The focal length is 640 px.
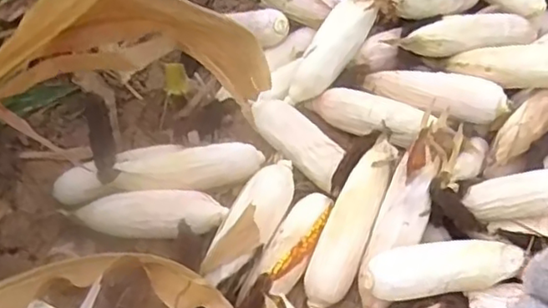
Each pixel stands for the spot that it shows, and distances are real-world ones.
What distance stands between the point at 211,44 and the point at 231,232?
231 mm

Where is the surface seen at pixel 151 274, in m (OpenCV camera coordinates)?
(-0.135, 0.133, 0.716)

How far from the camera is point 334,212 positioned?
0.796m

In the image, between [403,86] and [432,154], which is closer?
[432,154]

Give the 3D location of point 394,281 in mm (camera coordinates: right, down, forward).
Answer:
(132, 140, 695)

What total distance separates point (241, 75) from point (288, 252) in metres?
0.243

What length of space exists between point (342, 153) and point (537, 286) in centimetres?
59.3

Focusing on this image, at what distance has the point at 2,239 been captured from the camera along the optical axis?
876mm

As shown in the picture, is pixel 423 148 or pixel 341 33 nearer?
pixel 423 148

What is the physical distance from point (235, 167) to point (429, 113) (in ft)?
0.861

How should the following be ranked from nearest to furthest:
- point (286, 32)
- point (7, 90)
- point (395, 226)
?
point (7, 90)
point (395, 226)
point (286, 32)

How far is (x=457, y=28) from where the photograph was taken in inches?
35.49

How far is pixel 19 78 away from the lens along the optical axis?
64.2 cm

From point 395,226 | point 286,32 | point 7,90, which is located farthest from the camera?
point 286,32

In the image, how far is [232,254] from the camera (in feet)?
2.480

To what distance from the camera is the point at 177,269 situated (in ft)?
2.374

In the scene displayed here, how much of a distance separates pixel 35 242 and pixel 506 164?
0.639 metres

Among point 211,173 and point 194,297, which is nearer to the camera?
point 194,297

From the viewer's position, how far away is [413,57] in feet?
3.039

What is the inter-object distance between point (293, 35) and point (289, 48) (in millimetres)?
26

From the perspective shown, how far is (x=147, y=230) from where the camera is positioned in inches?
32.77

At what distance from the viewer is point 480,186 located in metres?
0.781

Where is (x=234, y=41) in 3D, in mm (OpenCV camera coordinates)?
(-38, -109, 633)
